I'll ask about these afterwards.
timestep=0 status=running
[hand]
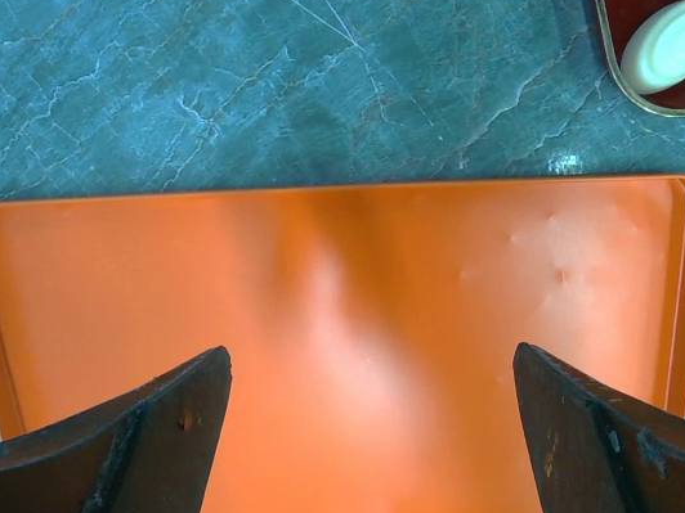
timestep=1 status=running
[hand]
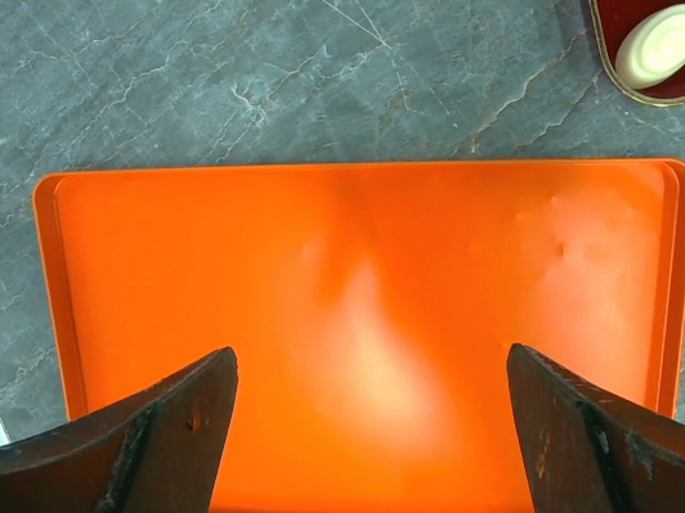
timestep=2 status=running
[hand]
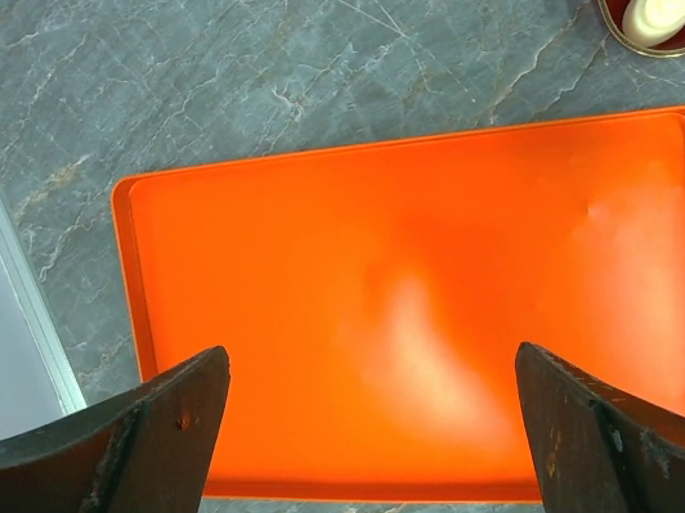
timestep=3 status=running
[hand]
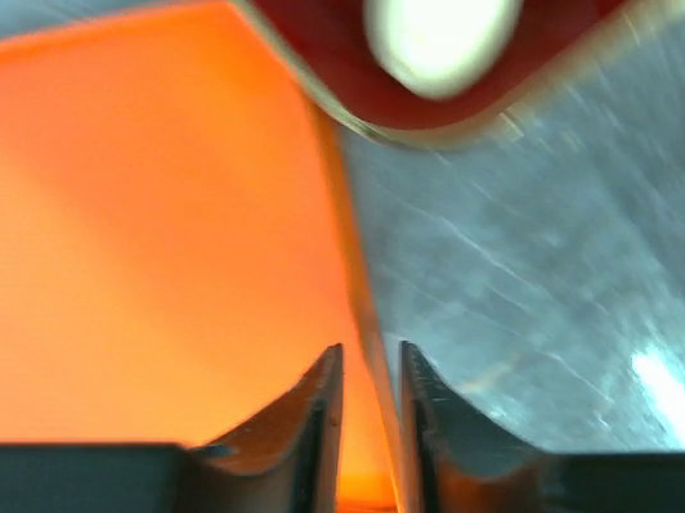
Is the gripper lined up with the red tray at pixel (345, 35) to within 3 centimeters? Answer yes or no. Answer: no
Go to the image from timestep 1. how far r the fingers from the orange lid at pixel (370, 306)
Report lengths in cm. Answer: It measures 11.5 centimeters.
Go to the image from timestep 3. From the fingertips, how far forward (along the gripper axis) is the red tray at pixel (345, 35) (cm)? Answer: 4.5 centimeters from the fingertips.
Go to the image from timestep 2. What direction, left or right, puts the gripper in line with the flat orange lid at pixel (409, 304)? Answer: right
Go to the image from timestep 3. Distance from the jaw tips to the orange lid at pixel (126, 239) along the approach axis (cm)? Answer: About 4.6 centimeters, forward only.
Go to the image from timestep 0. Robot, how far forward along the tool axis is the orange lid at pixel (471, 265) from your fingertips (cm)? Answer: 7.2 centimeters from the fingertips.
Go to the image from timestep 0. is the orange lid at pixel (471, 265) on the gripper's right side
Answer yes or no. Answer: yes
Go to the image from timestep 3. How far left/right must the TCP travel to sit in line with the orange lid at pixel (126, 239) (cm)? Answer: For the orange lid at pixel (126, 239): 8.6 centimeters to the left.
